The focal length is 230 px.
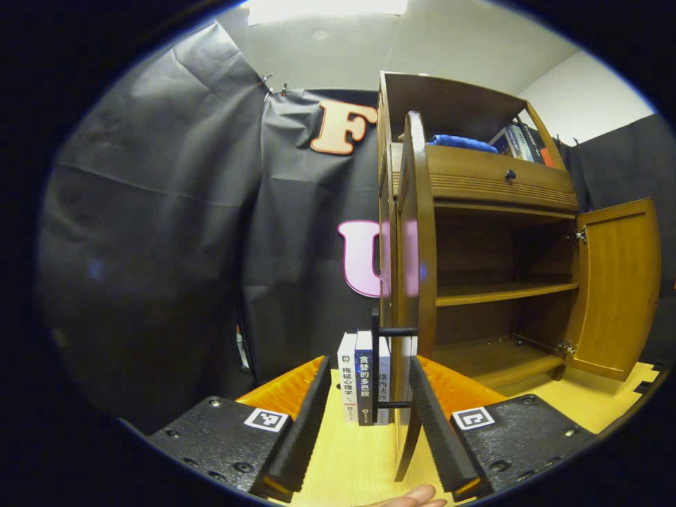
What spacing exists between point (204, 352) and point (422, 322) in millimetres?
512

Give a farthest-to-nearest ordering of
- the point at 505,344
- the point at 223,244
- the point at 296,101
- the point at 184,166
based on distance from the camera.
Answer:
the point at 296,101, the point at 505,344, the point at 223,244, the point at 184,166

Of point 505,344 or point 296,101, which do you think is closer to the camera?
point 505,344

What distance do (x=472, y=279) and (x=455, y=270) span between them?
76mm

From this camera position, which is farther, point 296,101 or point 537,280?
point 296,101

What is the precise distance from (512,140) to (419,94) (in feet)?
1.20

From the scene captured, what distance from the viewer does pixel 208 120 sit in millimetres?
382

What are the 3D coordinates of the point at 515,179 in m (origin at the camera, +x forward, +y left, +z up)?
(0.373, -0.391, 0.194)

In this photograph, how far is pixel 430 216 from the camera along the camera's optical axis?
156mm

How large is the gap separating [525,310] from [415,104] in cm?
95.5

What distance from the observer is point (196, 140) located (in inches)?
14.34

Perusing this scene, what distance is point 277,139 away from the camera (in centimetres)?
69.6

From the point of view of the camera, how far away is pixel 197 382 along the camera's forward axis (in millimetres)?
374

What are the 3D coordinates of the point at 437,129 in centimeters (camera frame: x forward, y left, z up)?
(74.6, -39.0, 58.9)

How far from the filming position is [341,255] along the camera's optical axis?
2.520ft

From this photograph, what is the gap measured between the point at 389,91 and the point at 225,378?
112.0 cm

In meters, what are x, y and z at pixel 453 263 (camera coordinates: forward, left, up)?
(0.705, -0.387, -0.036)

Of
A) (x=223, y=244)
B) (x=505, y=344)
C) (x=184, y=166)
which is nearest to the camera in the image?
(x=184, y=166)

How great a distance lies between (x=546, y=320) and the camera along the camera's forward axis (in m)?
0.48

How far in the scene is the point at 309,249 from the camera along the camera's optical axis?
718mm

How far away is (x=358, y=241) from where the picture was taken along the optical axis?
0.75 metres

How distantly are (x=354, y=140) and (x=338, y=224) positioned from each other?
1.307 ft

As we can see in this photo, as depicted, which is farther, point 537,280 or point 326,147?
point 326,147
